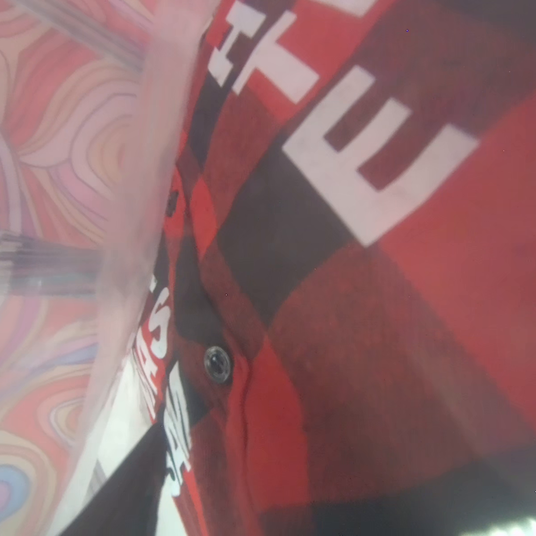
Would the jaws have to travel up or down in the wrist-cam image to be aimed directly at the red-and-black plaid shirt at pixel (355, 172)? The gripper should go up.
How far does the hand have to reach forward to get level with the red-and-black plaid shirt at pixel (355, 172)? Around 2 centimeters to go.
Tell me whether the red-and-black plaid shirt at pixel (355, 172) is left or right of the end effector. Right, judging by the image.
